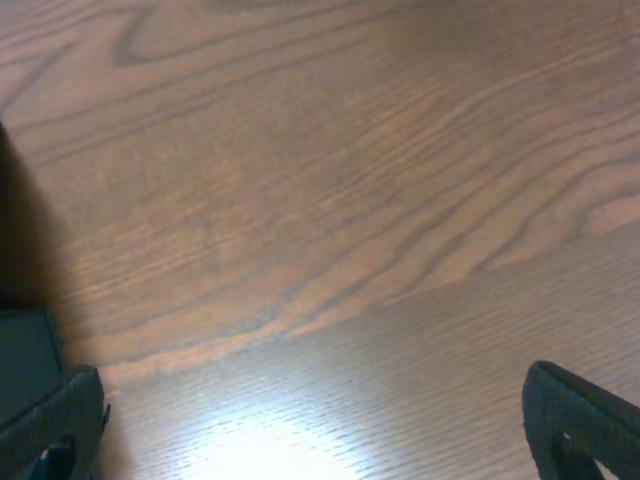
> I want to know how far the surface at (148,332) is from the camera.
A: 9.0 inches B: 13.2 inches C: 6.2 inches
B
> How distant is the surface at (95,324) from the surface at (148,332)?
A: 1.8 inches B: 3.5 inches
A
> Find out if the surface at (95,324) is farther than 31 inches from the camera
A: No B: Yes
A
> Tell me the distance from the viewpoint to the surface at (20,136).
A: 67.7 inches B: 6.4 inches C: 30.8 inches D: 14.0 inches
D
